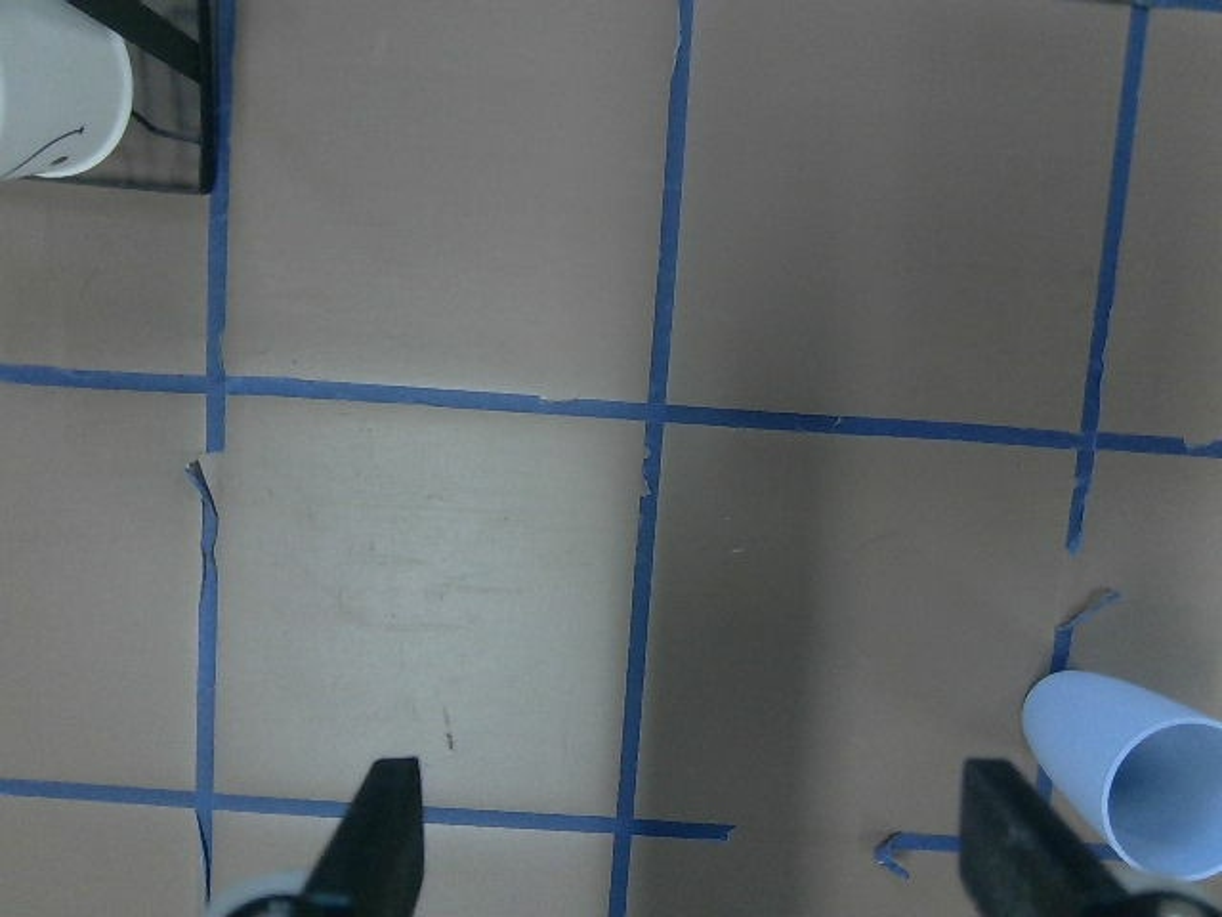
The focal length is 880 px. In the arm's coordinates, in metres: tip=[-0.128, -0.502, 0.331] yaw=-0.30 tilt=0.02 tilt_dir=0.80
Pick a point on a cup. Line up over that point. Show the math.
Cup: pixel (1165, 803)
Spot straight below the gripper: (633, 512)
Offset right in the image ≈ 0.272 m
Offset up in the image ≈ -0.145 m
Image right, in the arm's axes = (cos(yaw), sin(yaw)) = (cos(-0.30), sin(-0.30)) = (0.955, -0.296)
Image up, in the arm's axes = (-sin(yaw), cos(yaw)) = (0.296, 0.955)
Move = offset right · image right + offset up · image up = 0.272 · (0.955, -0.296) + (-0.145) · (0.296, 0.955) = (0.217, -0.219) m
New position = tip + move = (-0.128, -0.502) + (0.217, -0.219) = (0.089, -0.721) m
Length of the move = √(0.217² + (-0.219)²) = 0.308 m
Lined up already (within 0.02 m)? 0.308 ≥ 0.02, so no
